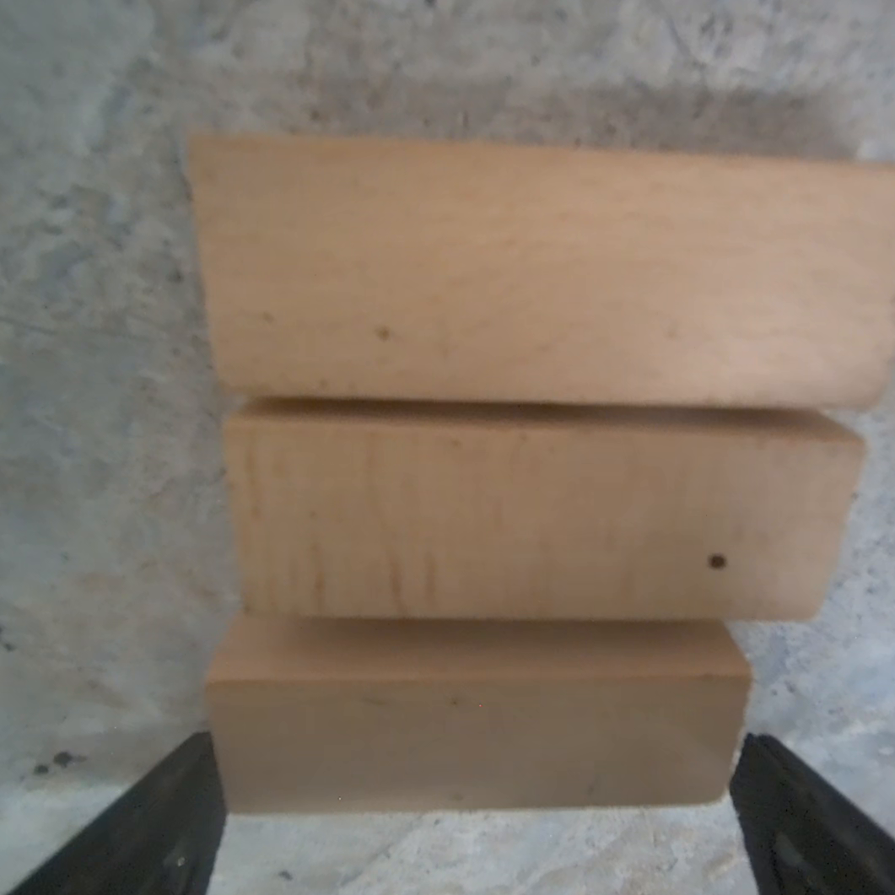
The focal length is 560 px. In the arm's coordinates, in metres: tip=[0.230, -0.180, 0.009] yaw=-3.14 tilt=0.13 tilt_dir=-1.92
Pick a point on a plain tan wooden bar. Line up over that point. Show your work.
Plain tan wooden bar: at (414, 271)
Going straight down, the gripper lands at: (477, 737)
Gap right in the image ~ -0.008 m
Gap up in the image ~ 0.075 m
Image right, in the arm's axes = (cos(yaw), sin(yaw)) = (cos(-3.14), sin(-3.14)) = (-1.000, -0.002)
Image up, in the arm's axes = (-sin(yaw), cos(yaw)) = (0.002, -1.000)
Move = gap right * image right + gap up * image up = -0.008 * (-1.000, -0.002) + 0.075 * (0.002, -1.000) = (0.008, -0.075) m
Goal = tip + move = (0.230, -0.180) + (0.008, -0.075) = (0.238, -0.255) m
Distance to move = sqrt(0.008**2 + (-0.075)**2) = 0.075 m
Already lined up (within 0.02 m)? 0.075 >= 0.02, so no
